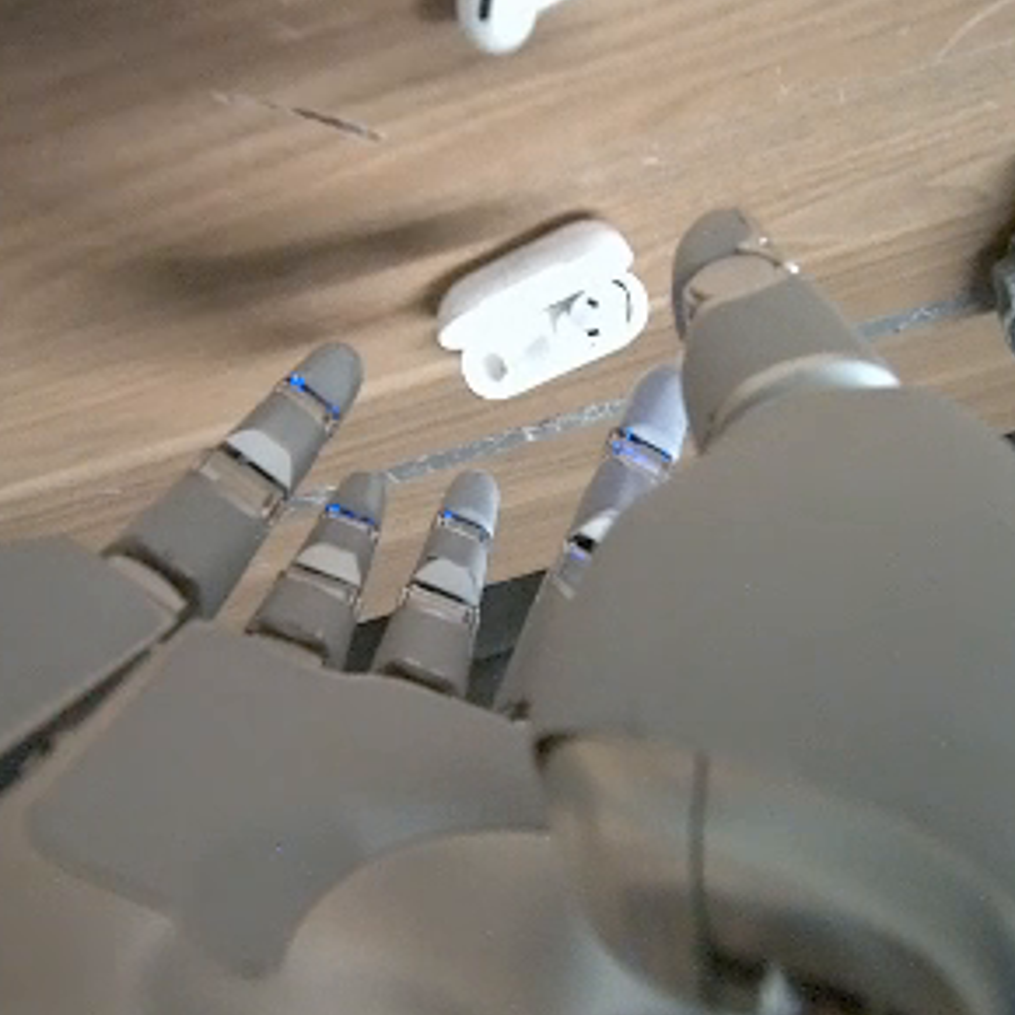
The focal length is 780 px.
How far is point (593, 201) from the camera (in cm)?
21.9
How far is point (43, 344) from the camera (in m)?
0.216
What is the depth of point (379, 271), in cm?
22.4
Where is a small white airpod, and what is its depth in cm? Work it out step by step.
Location: (547, 309)
Edges: (460, 351), (632, 265)
Size in pixels = sqrt((632 - 460)^2 + (351 - 265)^2) = 192 px
True size ≈ 5.8 cm
Distance from the camera = focal length * true size / size in pixels = 780 * 5.8 / 192 = 23.6 cm
